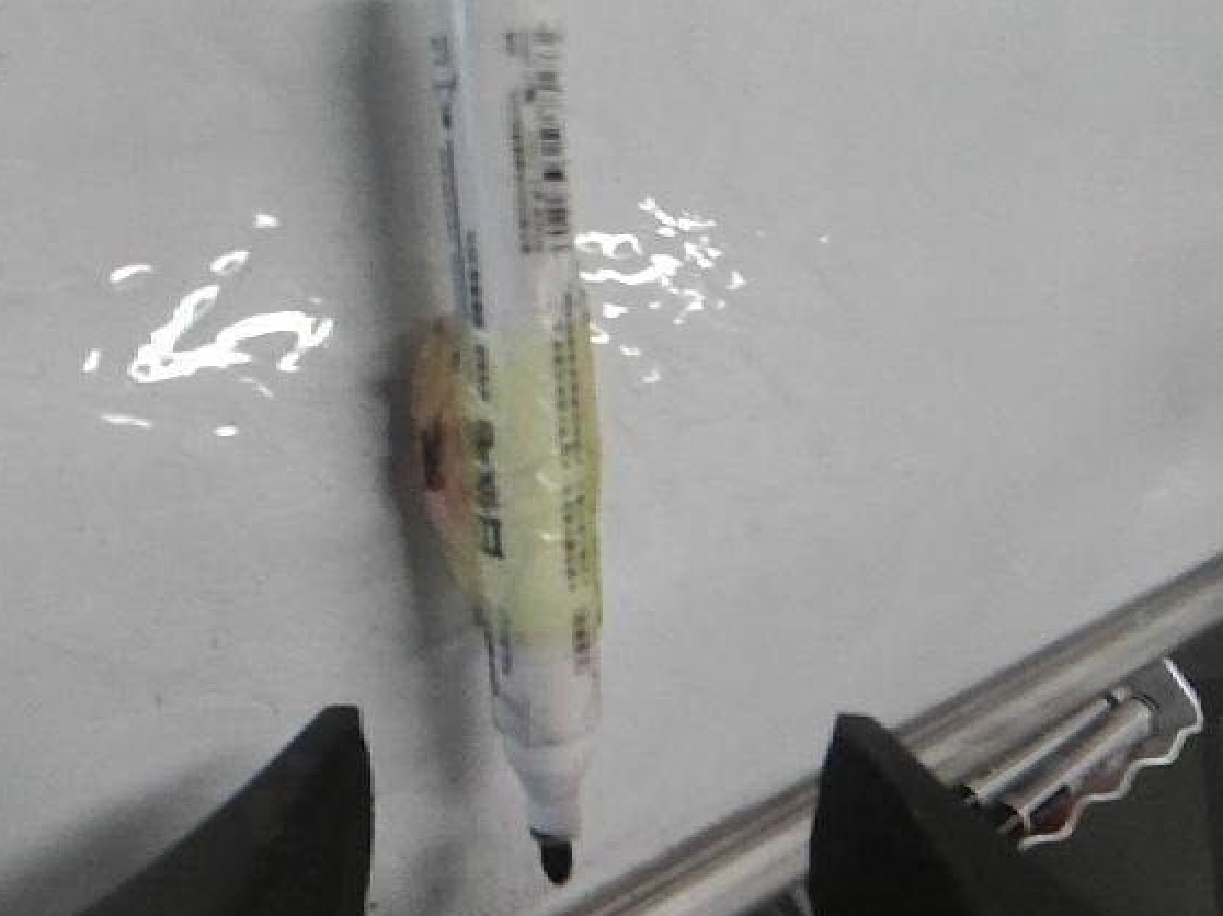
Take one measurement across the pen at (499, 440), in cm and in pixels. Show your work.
True size ~ 2.4 cm
Edge pixels: (420, 441), (597, 439)
Size in the image = sqrt((597 - 420)**2 + (441 - 439)**2) = 177 px
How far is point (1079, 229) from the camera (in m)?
0.250
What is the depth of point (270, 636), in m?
0.154
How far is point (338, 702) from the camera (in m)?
0.162
